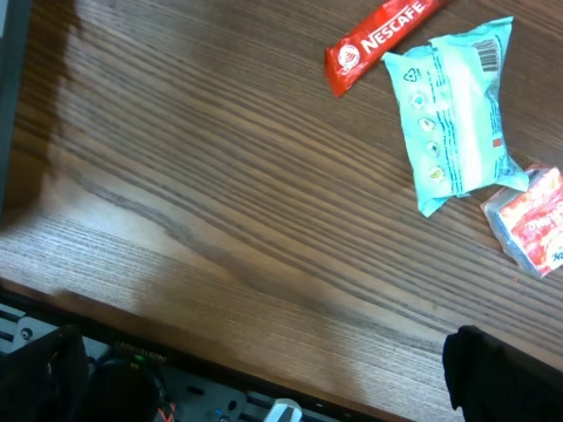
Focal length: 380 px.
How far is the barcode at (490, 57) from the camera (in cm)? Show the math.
True size ≈ 2.1 cm
Endpoints: (483, 41), (496, 70)
Size in the image = √((496 − 483)² + (70 − 41)²) = 32 px
Distance = focal length × true size / size in the image = 380 × 2.1 / 32 = 24.9 cm
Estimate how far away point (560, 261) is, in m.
0.293
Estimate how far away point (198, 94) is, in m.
0.286
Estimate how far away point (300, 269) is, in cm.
32.5
